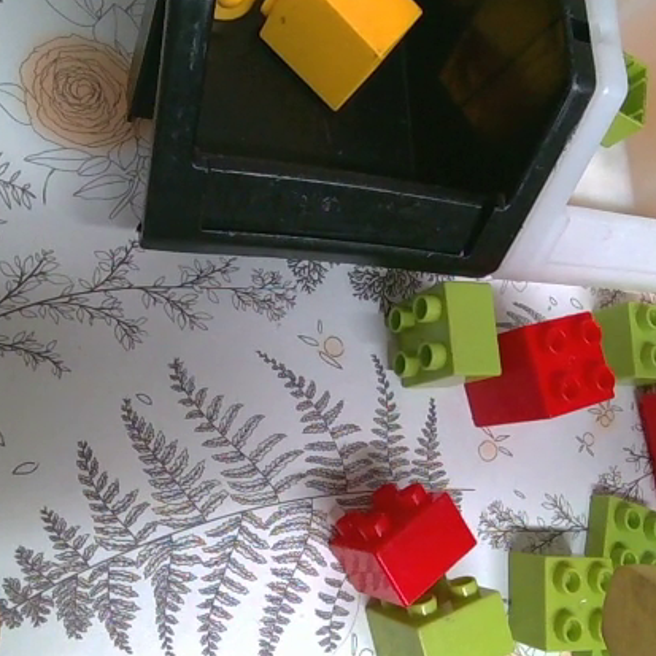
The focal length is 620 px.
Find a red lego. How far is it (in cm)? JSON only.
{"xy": [396, 548], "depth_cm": 17.9}
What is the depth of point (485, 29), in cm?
20.1
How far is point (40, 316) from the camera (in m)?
0.183
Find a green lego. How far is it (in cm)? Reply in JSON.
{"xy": [451, 632], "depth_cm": 18.1}
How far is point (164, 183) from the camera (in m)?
0.159
